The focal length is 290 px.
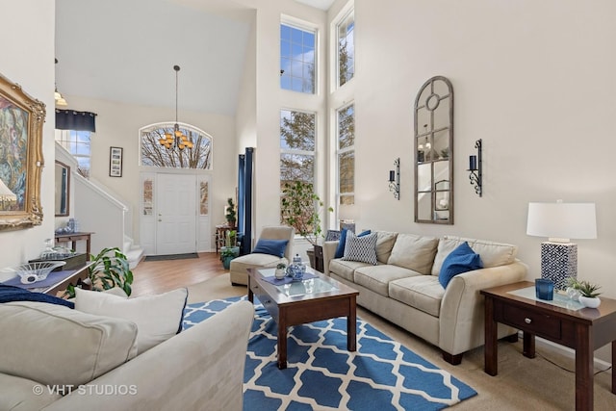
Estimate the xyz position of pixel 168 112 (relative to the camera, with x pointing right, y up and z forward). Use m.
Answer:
(-3.40, 2.28, 7.08)

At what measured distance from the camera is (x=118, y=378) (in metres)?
0.77

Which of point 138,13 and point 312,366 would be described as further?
point 138,13

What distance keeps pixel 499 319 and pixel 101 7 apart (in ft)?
24.0

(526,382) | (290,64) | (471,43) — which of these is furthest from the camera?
(290,64)

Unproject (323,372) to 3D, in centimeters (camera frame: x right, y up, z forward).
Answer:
(11, -117, 204)

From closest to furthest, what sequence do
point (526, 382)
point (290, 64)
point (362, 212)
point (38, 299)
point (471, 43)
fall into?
point (38, 299)
point (526, 382)
point (471, 43)
point (362, 212)
point (290, 64)

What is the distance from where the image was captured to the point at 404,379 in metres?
1.94

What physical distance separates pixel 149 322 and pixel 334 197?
15.9ft

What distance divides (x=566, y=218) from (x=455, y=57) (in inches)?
83.9

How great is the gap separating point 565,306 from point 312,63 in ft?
18.7

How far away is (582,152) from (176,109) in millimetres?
7476

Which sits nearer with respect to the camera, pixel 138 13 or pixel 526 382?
pixel 526 382

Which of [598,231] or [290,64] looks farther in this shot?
[290,64]

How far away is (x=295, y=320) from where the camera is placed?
7.13 feet

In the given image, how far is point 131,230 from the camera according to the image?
262 inches

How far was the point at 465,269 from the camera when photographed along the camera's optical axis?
2.32 meters

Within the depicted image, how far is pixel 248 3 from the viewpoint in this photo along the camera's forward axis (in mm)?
5191

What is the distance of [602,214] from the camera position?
2.11 meters

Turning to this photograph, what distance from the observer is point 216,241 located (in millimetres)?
7309

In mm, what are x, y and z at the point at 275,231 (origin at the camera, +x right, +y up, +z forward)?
(-516, -416, 4633)

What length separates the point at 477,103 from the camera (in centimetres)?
296

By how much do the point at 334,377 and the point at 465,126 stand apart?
2.75 metres
